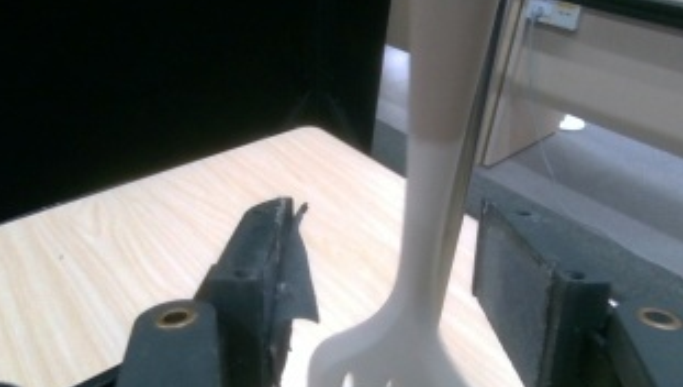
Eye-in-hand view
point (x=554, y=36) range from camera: 170 cm.
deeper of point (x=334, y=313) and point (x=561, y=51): Point (x=561, y=51).
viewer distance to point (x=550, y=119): 230 cm.
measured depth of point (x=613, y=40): 156 cm.
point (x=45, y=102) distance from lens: 86 cm.
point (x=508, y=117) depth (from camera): 200 cm.
